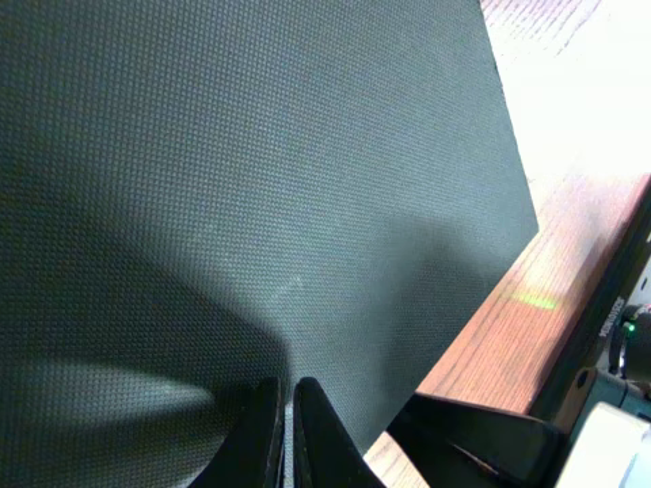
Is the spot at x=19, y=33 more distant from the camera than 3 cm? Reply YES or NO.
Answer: YES
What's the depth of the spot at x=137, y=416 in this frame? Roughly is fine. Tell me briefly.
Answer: 9 cm.
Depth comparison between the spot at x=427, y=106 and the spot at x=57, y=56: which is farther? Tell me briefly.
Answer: the spot at x=427, y=106
